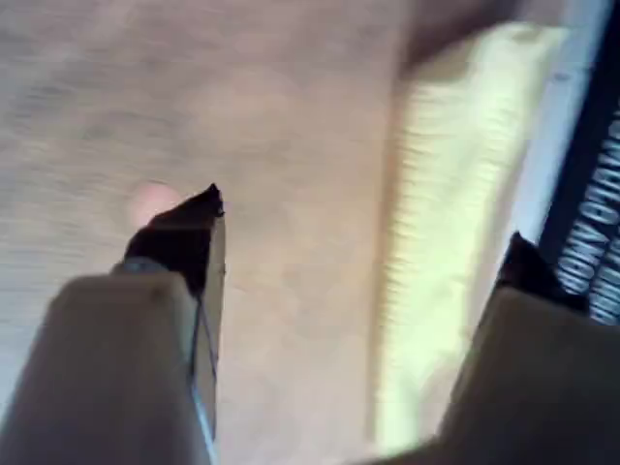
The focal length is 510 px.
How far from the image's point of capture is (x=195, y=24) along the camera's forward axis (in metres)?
0.112

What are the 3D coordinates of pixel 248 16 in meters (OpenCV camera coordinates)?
(-0.010, -0.055, 0.124)

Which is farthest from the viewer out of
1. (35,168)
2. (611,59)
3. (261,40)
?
(611,59)

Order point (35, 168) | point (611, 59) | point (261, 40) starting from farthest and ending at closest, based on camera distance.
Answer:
1. point (611, 59)
2. point (261, 40)
3. point (35, 168)

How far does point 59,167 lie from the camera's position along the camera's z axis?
0.325 ft

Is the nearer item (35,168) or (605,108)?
(35,168)

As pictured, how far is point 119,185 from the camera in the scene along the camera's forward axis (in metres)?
0.113

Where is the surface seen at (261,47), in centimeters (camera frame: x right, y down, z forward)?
(-0.8, -5.0, 13.2)

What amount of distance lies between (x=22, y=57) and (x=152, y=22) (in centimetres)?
2.8

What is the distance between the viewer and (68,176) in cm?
10.1

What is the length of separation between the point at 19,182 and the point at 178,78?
0.041 meters

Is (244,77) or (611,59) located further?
(611,59)

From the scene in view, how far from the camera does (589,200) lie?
1.857 ft

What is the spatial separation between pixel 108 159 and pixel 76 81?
0.018m

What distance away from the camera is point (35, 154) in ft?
0.309

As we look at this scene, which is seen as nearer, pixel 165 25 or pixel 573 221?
pixel 165 25

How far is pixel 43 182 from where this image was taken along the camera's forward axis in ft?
0.320

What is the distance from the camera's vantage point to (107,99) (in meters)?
0.102

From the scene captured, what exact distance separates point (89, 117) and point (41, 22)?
0.76 inches

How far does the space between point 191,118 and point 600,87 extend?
510mm

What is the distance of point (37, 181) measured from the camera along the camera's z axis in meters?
0.097

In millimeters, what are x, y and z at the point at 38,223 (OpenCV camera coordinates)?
(-50, -3, 100)
